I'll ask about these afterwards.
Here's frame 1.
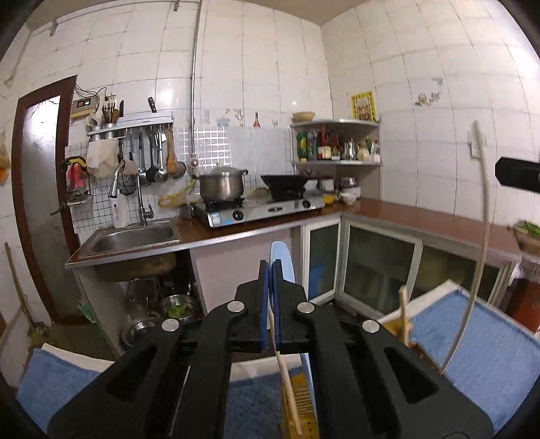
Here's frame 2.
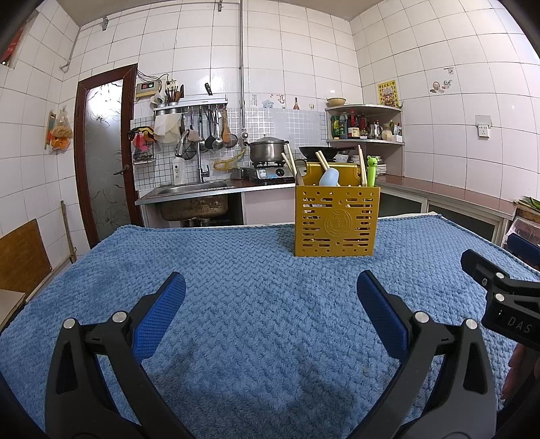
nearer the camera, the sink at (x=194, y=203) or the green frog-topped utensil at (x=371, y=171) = The green frog-topped utensil.
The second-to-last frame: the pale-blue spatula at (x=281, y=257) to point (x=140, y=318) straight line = 139cm.
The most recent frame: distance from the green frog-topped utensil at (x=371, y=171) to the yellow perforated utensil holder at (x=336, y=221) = 12cm.
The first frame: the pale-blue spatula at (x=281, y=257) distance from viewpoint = 13cm.
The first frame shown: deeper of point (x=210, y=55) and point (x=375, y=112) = Point (x=375, y=112).
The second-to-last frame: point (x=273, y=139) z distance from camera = 160cm.
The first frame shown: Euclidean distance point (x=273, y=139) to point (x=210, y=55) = 87cm.
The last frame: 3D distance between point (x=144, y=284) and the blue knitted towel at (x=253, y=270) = 19cm.
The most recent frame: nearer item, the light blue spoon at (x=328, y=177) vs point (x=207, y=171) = The light blue spoon at (x=328, y=177).
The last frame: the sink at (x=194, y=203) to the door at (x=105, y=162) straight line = 106cm.
